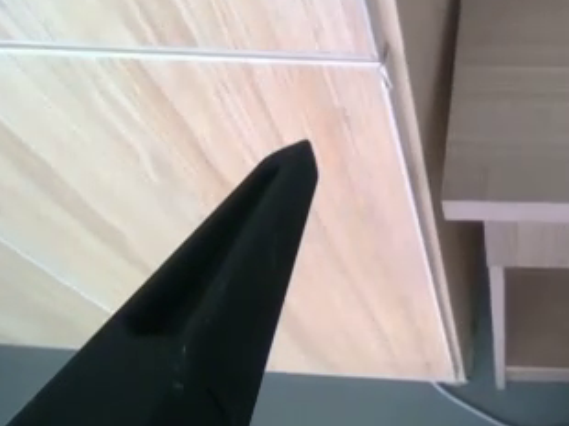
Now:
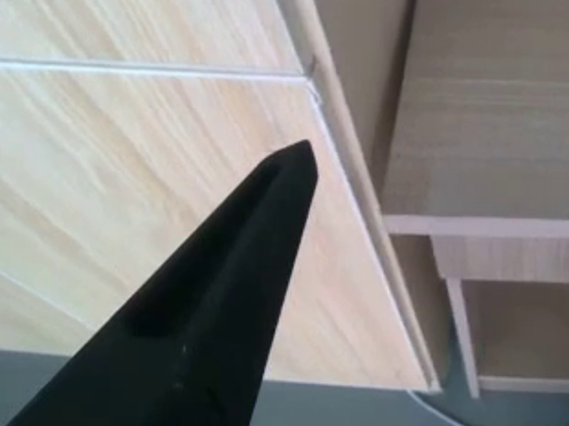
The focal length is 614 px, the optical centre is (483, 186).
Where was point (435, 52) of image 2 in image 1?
[485, 40]
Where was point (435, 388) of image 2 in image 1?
[461, 379]
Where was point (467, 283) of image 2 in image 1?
[509, 271]
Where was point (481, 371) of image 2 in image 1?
[509, 361]
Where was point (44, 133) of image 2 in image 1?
[106, 122]
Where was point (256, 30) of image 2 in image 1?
[336, 15]
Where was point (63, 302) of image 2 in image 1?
[100, 296]
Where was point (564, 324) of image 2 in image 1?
out of view
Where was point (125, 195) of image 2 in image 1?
[178, 185]
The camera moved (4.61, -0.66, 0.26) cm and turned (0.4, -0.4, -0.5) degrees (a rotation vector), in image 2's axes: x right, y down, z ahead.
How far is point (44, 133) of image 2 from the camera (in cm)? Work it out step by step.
In image 1: (106, 122)
Lens distortion: small
Corrected for the turn = (106, 122) rotated by (-0.4, 0.4, 0.5) degrees = (113, 123)
Shift in x = 113 - 44 = 69 px
Pixels from centre = 113 - 483 = -370 px
Depth = (focal length * move right - pixels from centre * move ahead) / shift = (614 * 4.61 - (-370) * 0.26) / 69 = (2830.54 - (-96.2)) / 69 = 2926.74 / 69 = 42.4 cm
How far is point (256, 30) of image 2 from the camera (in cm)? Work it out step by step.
In image 1: (336, 15)
Lens distortion: small
Corrected for the turn = (336, 15) rotated by (-0.4, 0.4, 0.5) degrees = (342, 19)
Shift in x = 342 - 256 = 86 px
Pixels from centre = 342 - 483 = -141 px
Depth = (focal length * move right - pixels from centre * move ahead) / shift = (614 * 4.61 - (-141) * 0.26) / 86 = (2830.54 - (-36.66)) / 86 = 2867.2 / 86 = 33.3 cm
